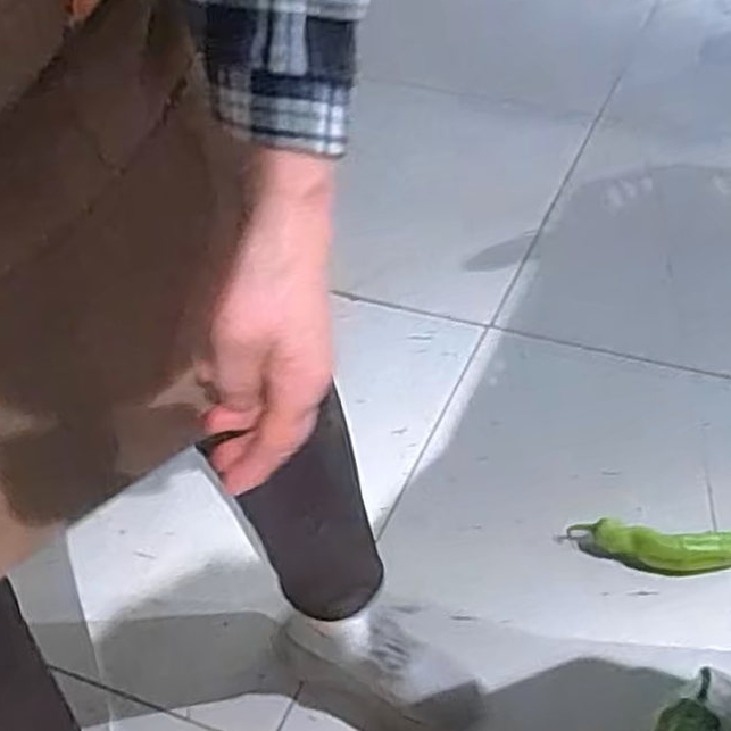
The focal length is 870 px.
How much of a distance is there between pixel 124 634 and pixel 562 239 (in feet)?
4.024

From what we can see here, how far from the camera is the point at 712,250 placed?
174.9cm

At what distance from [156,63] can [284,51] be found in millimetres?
140

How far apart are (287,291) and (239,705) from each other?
2.379 feet

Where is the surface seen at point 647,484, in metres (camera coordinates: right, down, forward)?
(0.415, 0.180, 1.270)

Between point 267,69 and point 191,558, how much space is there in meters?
0.857

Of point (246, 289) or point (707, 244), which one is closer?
point (246, 289)

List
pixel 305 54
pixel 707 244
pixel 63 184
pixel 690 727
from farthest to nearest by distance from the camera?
pixel 707 244 → pixel 690 727 → pixel 63 184 → pixel 305 54

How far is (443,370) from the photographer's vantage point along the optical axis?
1.442 m

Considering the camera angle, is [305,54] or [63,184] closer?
[305,54]

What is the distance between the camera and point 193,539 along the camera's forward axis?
1.160m

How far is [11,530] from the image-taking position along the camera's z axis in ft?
1.726

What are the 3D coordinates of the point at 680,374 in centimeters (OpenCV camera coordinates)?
(57.2, 2.4, 159.7)

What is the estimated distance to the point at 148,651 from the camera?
3.423 ft

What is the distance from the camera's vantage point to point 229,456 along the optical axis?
48.1 cm

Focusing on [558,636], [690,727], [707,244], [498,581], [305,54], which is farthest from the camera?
[707,244]

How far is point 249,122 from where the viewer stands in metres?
0.407

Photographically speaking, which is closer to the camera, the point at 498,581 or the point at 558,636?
the point at 558,636

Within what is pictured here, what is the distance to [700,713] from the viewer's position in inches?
31.84

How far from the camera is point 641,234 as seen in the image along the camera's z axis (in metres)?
1.817

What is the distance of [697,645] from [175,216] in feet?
2.797

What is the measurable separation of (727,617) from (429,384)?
0.571 m

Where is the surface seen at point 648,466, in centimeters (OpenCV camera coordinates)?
(42.8, 15.8, 130.9)
